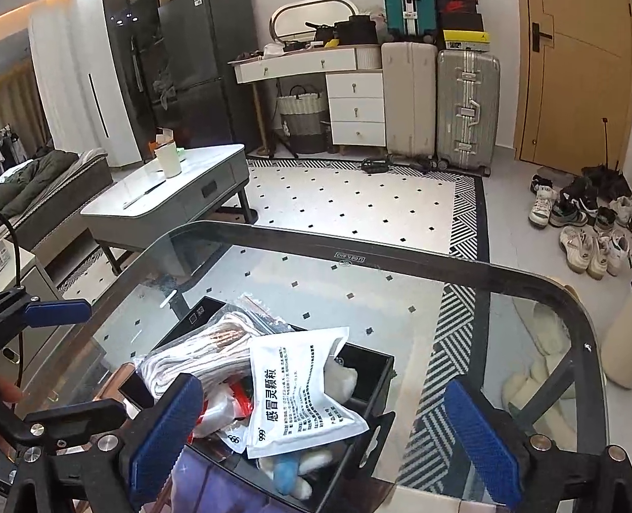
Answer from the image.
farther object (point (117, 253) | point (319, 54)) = point (319, 54)
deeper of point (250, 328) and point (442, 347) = point (442, 347)
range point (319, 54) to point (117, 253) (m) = 1.57
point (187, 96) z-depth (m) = 2.04
